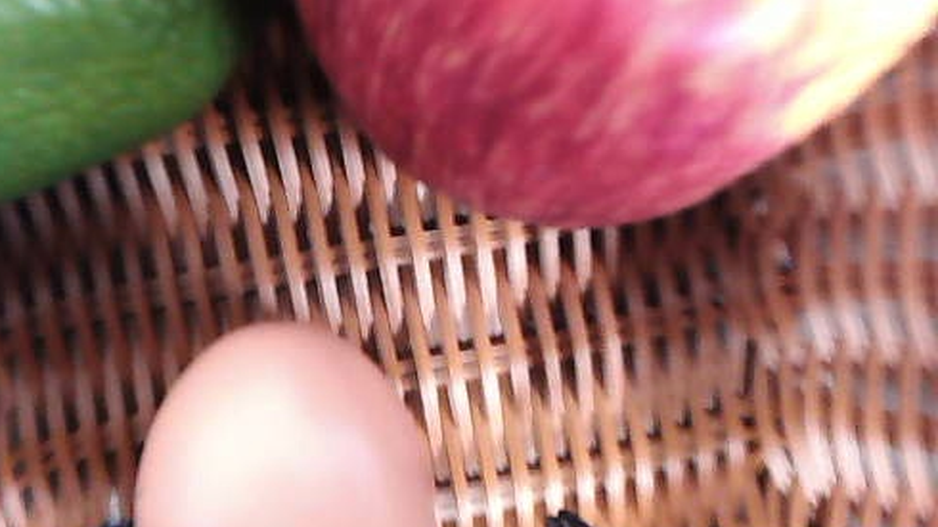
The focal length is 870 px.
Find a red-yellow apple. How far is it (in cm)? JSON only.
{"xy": [569, 46], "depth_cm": 7.4}
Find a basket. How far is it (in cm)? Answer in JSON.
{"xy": [705, 380], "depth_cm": 14.4}
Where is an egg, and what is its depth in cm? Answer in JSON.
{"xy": [284, 510], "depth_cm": 10.9}
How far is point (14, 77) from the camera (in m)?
0.10
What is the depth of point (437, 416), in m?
0.15
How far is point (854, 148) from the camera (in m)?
0.12
